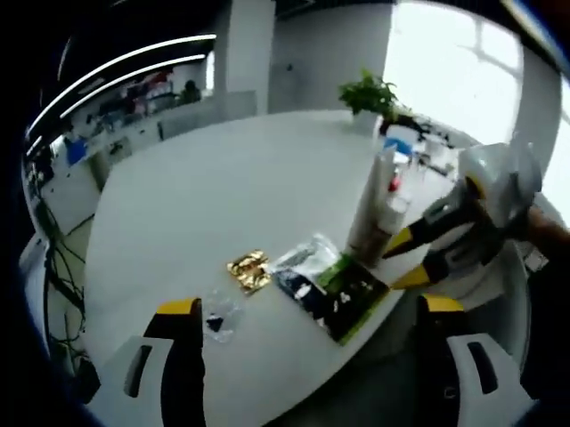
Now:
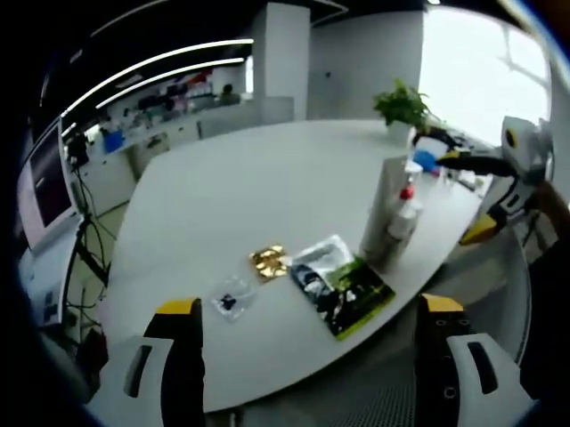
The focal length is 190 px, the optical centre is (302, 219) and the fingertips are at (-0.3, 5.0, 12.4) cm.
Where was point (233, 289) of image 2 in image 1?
[217, 306]
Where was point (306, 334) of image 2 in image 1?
[305, 346]
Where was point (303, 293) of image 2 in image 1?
[293, 300]
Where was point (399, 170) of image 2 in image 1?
[388, 162]
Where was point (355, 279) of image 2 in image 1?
[346, 278]
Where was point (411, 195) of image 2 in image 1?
[398, 186]
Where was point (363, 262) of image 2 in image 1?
[351, 259]
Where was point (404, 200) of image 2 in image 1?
[392, 193]
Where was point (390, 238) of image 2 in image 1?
[381, 234]
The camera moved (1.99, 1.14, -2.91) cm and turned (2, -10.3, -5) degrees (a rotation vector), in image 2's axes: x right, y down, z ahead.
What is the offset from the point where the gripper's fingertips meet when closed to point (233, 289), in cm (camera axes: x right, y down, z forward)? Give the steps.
In image 1: (217, 306)
Lens distortion: too large to triangulate
Estimated depth ~ 26.4 cm
Right of the camera ~ -10.7 cm
Down from the camera ~ 10.9 cm
Offset = (right, down, depth) - fingertips = (-10.7, 10.9, 26.4) - (-0.3, 5.0, 12.4) = (-10.4, 5.9, 14.0) cm
If I closed now, would that point be between the fingertips? no
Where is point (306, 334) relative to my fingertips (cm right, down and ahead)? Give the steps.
In image 1: (305, 346)
Lens distortion: too large to triangulate
Estimated depth ~ 21.4 cm
Right of the camera ~ 0.6 cm
Down from the camera ~ 15.1 cm
Offset = (right, down, depth) - fingertips = (0.6, 15.1, 21.4) - (-0.3, 5.0, 12.4) = (0.9, 10.1, 9.0) cm
If I closed now, would that point be between the fingertips? no
